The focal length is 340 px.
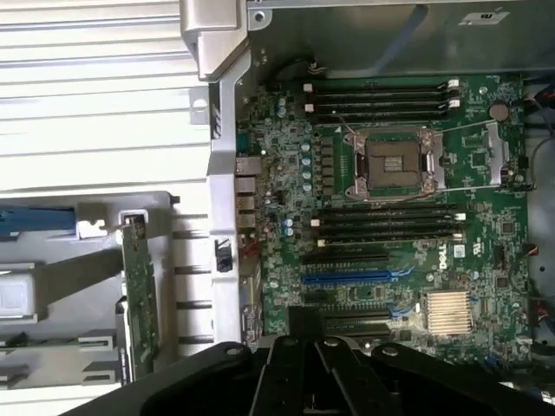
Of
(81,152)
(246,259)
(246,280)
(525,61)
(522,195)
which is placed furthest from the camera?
(81,152)

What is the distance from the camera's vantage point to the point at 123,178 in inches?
14.93

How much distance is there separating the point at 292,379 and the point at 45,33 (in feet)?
1.512

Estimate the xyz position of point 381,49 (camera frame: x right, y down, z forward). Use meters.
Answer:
(0.092, -0.143, 0.298)

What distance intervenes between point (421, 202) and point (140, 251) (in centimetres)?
28.6

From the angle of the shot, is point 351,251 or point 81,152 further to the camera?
point 81,152

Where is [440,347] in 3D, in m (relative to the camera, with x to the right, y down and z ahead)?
(0.173, 0.143, 0.358)

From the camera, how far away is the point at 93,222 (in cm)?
35.6

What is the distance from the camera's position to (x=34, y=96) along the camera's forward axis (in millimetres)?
379

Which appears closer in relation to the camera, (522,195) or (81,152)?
(522,195)

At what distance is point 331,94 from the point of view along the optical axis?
0.352 m

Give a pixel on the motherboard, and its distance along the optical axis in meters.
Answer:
[287,172], 0.356 meters

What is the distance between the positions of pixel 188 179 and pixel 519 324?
1.274 ft

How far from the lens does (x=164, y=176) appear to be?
379mm

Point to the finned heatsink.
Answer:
(448,309)

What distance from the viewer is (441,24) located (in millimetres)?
256

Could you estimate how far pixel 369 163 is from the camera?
1.158ft

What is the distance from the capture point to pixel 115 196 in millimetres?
373

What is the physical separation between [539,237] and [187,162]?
0.394 metres
